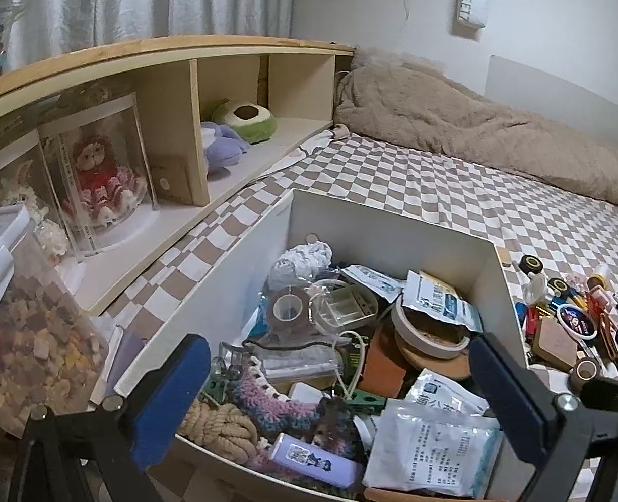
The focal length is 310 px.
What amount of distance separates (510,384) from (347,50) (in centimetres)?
121.9

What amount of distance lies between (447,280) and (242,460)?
31.9 cm

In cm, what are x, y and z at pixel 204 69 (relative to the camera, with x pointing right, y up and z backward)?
(-29.1, 48.1, -69.4)

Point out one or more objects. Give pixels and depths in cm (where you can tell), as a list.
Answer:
- clear snack jar [13, 346]
- white open box [391, 225]: 36.4 cm
- beige blanket [517, 140]: 85.3 cm
- wooden shelf [250, 49]: 47.7 cm

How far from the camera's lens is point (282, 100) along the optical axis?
1037 mm

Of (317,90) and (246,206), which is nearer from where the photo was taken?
(246,206)

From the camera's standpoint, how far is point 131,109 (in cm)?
37.3

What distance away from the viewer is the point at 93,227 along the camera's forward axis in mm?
386

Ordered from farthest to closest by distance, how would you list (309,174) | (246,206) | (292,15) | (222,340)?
(292,15) → (309,174) → (246,206) → (222,340)

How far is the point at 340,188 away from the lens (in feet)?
2.141

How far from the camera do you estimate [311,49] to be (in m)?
0.706

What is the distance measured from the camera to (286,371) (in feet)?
0.794

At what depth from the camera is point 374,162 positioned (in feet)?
2.638

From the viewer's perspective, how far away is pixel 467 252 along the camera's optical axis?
13.57 inches

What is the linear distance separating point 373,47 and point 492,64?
0.510 meters

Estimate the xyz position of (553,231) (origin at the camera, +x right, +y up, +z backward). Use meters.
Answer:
(0.589, 0.047, -0.576)

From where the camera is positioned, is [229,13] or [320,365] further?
[229,13]

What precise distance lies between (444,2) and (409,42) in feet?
0.841
